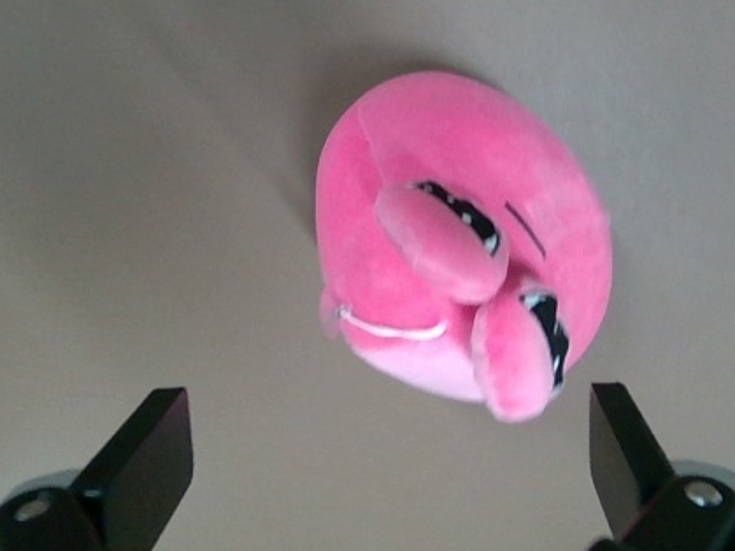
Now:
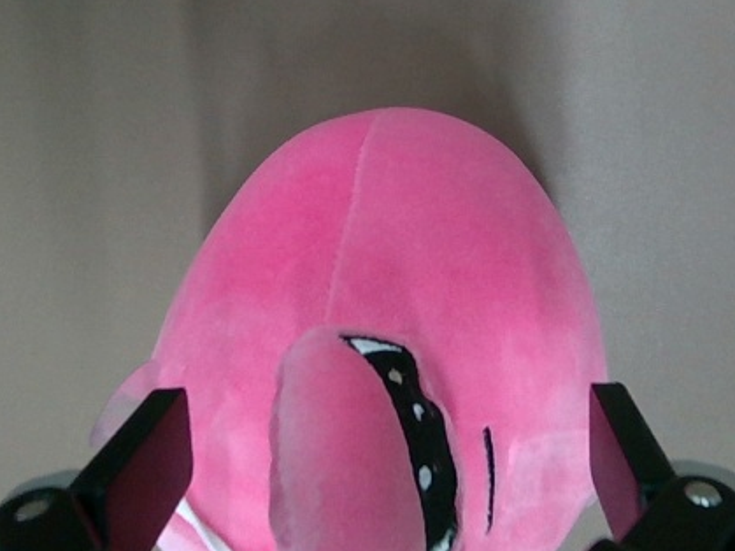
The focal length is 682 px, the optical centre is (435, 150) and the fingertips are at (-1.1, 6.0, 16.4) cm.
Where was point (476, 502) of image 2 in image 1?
[523, 242]
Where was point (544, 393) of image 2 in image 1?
[527, 171]
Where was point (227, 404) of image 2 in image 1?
[373, 270]
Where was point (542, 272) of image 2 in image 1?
[486, 114]
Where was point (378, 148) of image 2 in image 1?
[369, 110]
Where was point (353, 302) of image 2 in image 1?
[398, 181]
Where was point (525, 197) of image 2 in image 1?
[458, 86]
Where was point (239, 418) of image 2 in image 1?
[382, 270]
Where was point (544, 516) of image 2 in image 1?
[579, 236]
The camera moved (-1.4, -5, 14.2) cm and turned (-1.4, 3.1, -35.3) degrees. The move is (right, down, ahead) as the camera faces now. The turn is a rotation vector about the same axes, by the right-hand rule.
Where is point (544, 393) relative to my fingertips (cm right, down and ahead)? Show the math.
Same point in image 1: (527, 171)
Lens distortion: small
With the camera's turn undone = (527, 171) rotated by (1.4, -3.1, 35.3) degrees = (468, 193)
Shift in y = 193 − 393 = -200 px
Pixels from centre = 193 − 150 = 43 px
Depth = (focal length × move down − pixels from centre × move ahead) / shift = (682 × (-5) − 43 × 14.2) / (-200) = (-3410 − 610.6) / (-200) = -4020.6 / (-200) = 20.1 cm
Right of the camera = (x − centre x) × depth / focal length = (544 − 435) × 20.1 / 682 = 3.2 cm
Down from the camera = (y − centre y) × depth / focal length = (393 − 150) × 20.1 / 682 = 7.2 cm
Offset = (right, down, depth) − fingertips = (3.2, 7.2, 20.1) − (-1.1, 6.0, 16.4) = (4.3, 1.2, 3.7) cm
Between the fingers? no
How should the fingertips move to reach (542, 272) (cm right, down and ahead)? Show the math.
Same point in image 1: (486, 114)
Lens distortion: small
With the camera's turn undone = (486, 114) rotated by (1.4, -3.1, 35.3) degrees = (468, 123)
Shift in y = 123 − 272 = -149 px
Pixels from centre = 123 − 150 = -27 px
Depth = (focal length × move down − pixels from centre × move ahead) / shift = (682 × (-5) − (-27) × 14.2) / (-149) = (-3410 − (-383.4)) / (-149) = -3026.6 / (-149) = 20.3 cm
Right of the camera = (x − centre x) × depth / focal length = (542 − 435) × 20.3 / 682 = 3.2 cm
Down from the camera = (y − centre y) × depth / focal length = (272 − 150) × 20.3 / 682 = 3.6 cm
Offset = (right, down, depth) − fingertips = (3.2, 3.6, 20.3) − (-1.1, 6.0, 16.4) = (4.3, -2.4, 3.9) cm
Between the fingers? no
